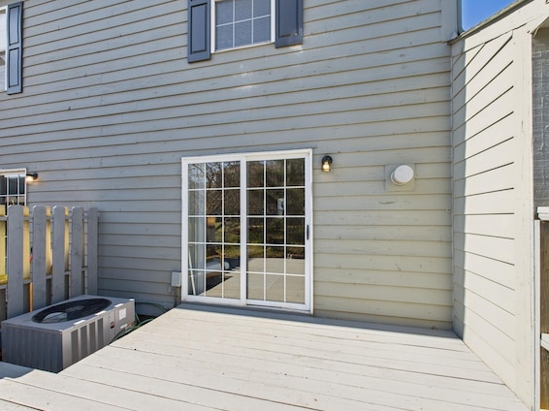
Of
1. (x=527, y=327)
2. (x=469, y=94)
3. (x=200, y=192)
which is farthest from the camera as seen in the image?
(x=200, y=192)

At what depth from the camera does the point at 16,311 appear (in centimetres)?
278

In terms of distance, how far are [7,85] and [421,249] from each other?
246 inches

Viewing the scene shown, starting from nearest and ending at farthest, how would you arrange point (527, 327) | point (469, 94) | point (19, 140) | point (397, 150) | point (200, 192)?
point (527, 327)
point (469, 94)
point (397, 150)
point (200, 192)
point (19, 140)

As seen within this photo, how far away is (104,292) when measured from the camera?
3841 millimetres

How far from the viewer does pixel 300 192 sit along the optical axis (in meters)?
3.09

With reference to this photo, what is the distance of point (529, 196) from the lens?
1666 millimetres

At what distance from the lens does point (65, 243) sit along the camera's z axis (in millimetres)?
3332

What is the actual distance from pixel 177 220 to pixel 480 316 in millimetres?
3158

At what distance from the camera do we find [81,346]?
2461 mm

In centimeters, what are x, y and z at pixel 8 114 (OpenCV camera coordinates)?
(-416, -141, 451)

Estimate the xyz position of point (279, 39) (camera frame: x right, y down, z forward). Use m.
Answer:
(0.06, -1.81, 3.19)

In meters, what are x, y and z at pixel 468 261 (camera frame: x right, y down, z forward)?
(1.61, 0.47, 2.37)

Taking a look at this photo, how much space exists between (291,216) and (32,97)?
4.40 meters

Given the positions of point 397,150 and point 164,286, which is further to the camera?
point 164,286

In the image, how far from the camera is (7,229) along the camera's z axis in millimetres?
2792

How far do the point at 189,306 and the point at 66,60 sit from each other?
3930mm

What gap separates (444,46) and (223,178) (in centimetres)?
257

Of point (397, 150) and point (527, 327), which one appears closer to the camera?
point (527, 327)

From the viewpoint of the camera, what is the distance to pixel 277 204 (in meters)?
3.17

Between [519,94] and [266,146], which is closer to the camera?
[519,94]

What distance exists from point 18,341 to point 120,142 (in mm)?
2451

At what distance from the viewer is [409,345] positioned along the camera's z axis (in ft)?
7.83
